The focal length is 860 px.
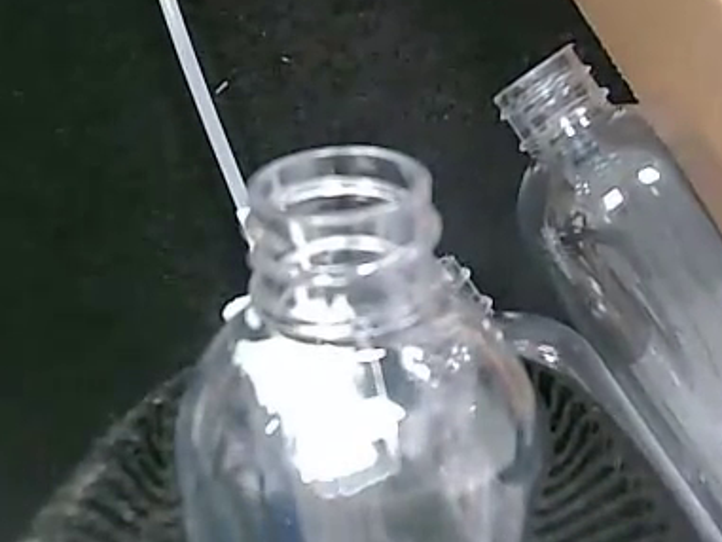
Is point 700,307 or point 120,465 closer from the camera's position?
point 120,465

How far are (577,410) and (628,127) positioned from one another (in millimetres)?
73

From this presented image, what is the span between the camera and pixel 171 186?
0.184m

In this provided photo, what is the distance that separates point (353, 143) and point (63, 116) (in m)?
0.060

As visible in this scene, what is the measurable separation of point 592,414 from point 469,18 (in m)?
0.105

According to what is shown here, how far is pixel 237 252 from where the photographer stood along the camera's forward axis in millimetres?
185

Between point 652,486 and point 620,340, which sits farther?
point 620,340

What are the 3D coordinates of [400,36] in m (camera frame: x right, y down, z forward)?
(0.009, -0.050, 0.184)

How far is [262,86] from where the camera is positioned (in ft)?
0.601

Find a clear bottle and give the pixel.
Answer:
[351,470]

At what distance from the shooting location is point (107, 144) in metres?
0.183

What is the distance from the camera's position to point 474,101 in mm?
185

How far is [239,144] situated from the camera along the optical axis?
184mm

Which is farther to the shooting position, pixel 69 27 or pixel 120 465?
pixel 69 27

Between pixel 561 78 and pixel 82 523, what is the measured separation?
0.123 metres

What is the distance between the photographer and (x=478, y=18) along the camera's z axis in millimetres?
184

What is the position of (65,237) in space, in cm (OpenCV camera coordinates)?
(-6.2, -0.7, 18.3)

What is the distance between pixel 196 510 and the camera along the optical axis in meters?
0.106
